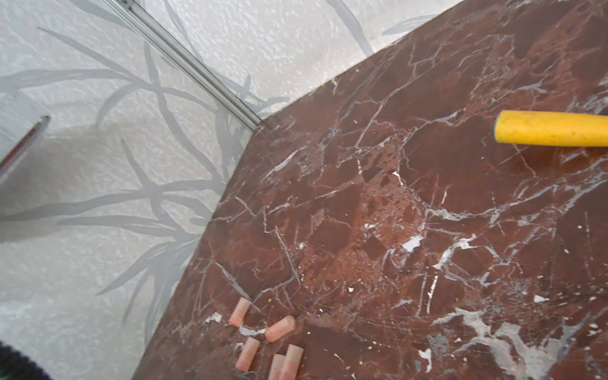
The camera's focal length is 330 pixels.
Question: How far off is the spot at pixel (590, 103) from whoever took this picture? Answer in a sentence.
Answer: The spot at pixel (590, 103) sits 0.261 m from the camera.

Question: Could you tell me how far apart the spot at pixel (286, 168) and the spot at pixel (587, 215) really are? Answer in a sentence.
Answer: The spot at pixel (286, 168) and the spot at pixel (587, 215) are 0.466 m apart.

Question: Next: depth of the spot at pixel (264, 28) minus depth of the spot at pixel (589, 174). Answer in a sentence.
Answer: Relative to the camera, the spot at pixel (264, 28) is deeper than the spot at pixel (589, 174) by 0.485 m.

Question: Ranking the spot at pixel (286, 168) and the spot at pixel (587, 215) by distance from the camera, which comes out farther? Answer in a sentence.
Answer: Depth comparison of the spot at pixel (286, 168) and the spot at pixel (587, 215): the farther is the spot at pixel (286, 168).

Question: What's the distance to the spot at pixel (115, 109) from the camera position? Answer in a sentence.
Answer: The depth of the spot at pixel (115, 109) is 0.752 m.

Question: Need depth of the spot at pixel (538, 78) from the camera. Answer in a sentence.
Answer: From the viewpoint of this photo, the spot at pixel (538, 78) is 0.314 m away.

